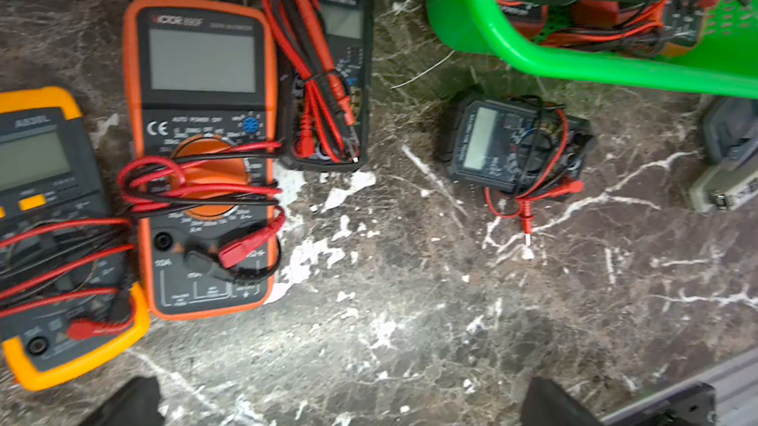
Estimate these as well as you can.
**Question:** Which side of the orange multimeter located at <199, 191>, left or right in the camera view, faces away from the black multimeter located at <343, 5>?
(1) left
(2) right
**Answer:** 1

**Question:** In this photo, which edge of the black multimeter located at <343, 5> faces toward the orange multimeter located at <199, 191>: right or left?
(1) right
(2) left
**Answer:** 2

**Question:** Turn the image a quarter turn counterclockwise. Which of the black multimeter located at <343, 5> or the orange multimeter located at <199, 191> would then be further right?
(1) the black multimeter
(2) the orange multimeter
**Answer:** 2

